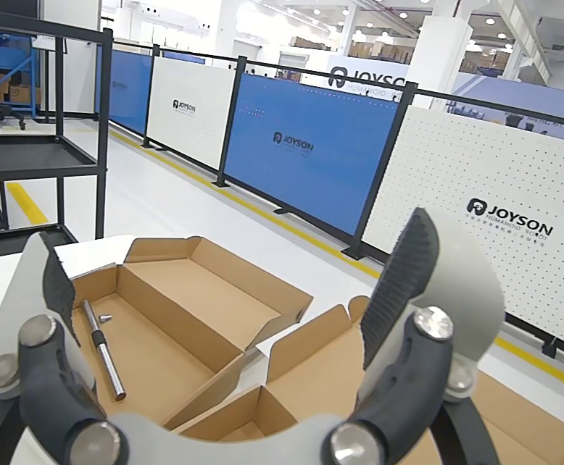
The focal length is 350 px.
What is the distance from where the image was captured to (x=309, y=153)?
2.272 metres

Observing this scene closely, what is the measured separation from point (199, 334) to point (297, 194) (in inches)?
74.04

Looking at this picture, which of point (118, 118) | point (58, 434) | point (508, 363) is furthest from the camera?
point (118, 118)

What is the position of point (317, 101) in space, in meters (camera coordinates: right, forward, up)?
(0.220, 2.167, 0.795)

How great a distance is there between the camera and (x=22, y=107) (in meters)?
3.130

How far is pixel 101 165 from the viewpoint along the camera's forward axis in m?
0.877

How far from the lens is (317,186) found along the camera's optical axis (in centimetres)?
227.9

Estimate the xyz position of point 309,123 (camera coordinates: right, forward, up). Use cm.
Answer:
(16.8, 223.4, 67.5)

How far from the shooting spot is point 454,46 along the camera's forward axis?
3671mm

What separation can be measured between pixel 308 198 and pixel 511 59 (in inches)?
209.05

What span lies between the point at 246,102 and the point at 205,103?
0.474 m

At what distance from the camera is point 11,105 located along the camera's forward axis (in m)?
3.051

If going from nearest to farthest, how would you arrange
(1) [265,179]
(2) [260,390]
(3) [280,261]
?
(2) [260,390]
(3) [280,261]
(1) [265,179]

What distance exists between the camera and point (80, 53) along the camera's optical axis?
3192mm

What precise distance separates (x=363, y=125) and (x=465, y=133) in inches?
21.12

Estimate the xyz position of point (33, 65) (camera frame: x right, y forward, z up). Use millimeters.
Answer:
(-2318, 2853, 1522)

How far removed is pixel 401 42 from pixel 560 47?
295.9cm

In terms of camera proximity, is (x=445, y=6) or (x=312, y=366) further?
(x=445, y=6)

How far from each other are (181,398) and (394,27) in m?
6.489

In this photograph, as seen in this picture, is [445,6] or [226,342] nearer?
[226,342]

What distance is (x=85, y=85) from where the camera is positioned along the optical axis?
11.065ft

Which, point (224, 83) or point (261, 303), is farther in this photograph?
point (224, 83)

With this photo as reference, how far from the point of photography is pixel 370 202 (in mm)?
2050
